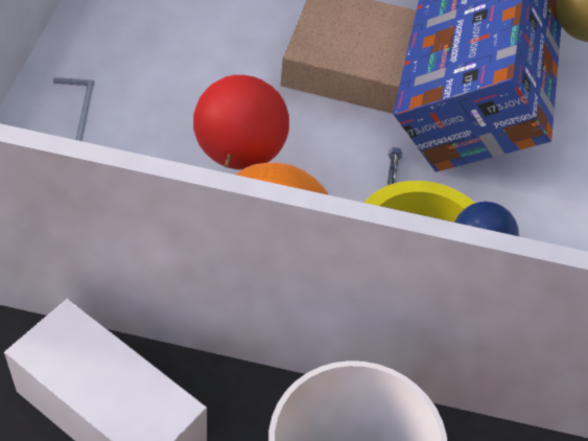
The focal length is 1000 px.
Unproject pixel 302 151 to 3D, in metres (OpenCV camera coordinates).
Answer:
(0.006, -0.053, 0.762)

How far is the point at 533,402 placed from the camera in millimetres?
616

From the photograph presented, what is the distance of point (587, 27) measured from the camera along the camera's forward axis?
0.75 meters

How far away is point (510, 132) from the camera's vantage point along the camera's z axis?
2.318ft

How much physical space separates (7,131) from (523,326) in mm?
299

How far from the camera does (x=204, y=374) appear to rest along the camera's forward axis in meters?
0.65

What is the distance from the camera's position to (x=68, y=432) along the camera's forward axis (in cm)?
61.0

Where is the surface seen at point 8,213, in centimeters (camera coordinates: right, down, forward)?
(-16.3, -0.4, 58.1)

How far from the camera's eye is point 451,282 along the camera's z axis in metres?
0.54

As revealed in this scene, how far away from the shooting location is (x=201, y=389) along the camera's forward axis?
25.14 inches

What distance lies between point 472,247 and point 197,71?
1.199 ft

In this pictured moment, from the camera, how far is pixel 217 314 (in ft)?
2.02

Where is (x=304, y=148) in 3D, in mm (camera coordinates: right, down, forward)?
(8, -55, 764)

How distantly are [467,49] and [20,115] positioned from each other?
33.8cm

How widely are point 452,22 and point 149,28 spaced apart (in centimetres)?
25.3

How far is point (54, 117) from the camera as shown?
766mm
